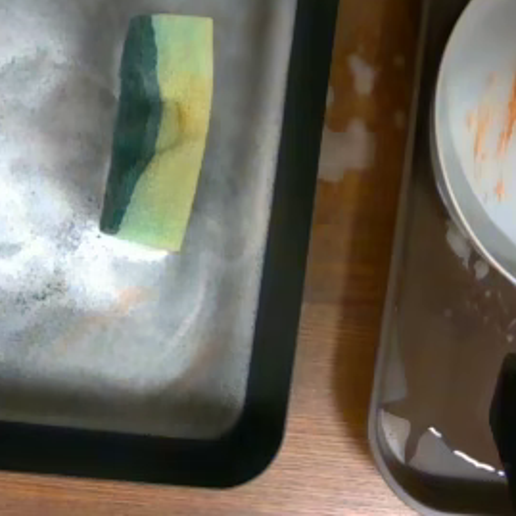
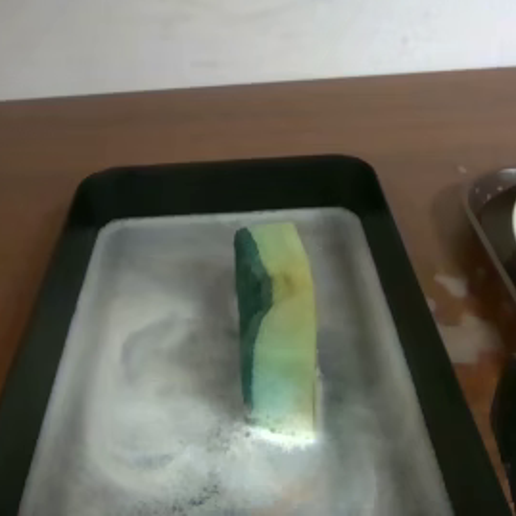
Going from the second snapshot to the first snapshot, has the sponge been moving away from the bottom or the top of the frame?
the bottom

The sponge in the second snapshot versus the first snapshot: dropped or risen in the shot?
dropped

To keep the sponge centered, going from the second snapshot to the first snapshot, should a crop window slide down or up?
up

